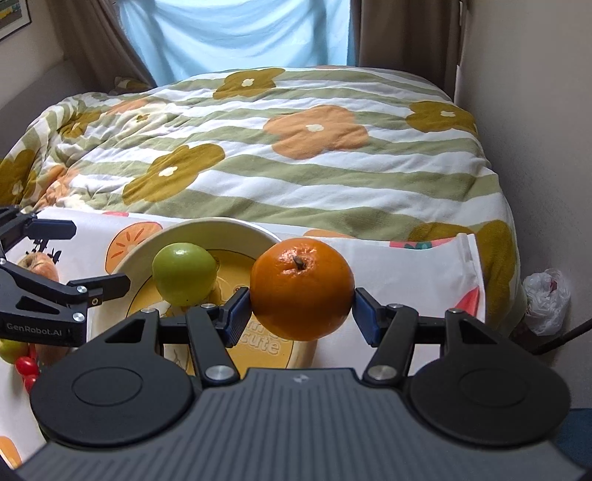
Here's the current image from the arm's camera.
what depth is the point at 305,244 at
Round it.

Approximately 13 centimeters

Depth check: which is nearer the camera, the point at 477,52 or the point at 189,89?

The point at 477,52

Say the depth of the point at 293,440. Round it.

Approximately 4 centimeters

